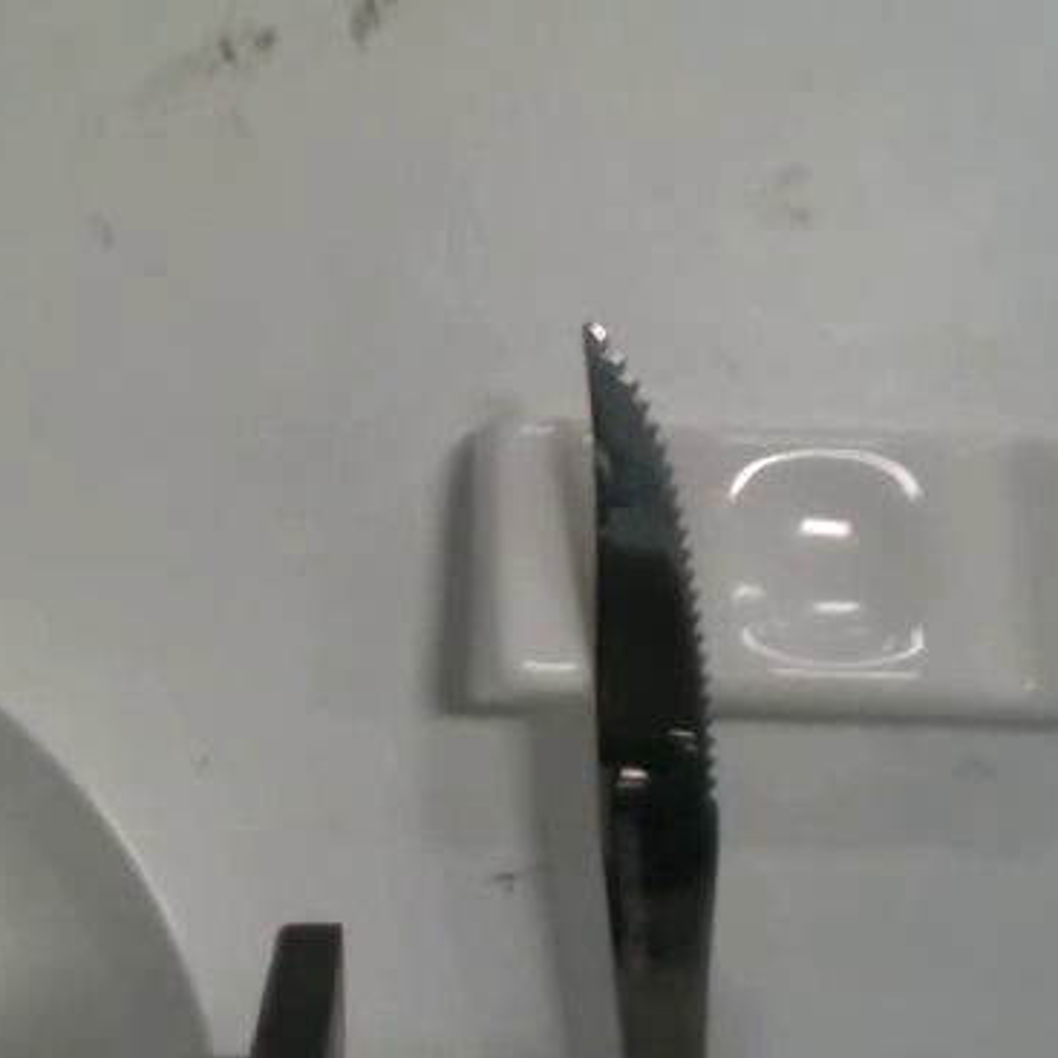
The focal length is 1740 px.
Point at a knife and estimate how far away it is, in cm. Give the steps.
Position in the image: (650, 650)
Edge pixels: (600, 795), (713, 789)
Apparent size = sqrt((713 - 600)^2 + (795 - 789)^2) = 113 px
Real size: about 1.6 cm
Distance from the camera = focal length * real size / apparent size = 1740 * 1.6 / 113 = 24.6 cm
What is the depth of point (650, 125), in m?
0.271
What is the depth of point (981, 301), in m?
0.275
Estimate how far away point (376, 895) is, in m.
0.264
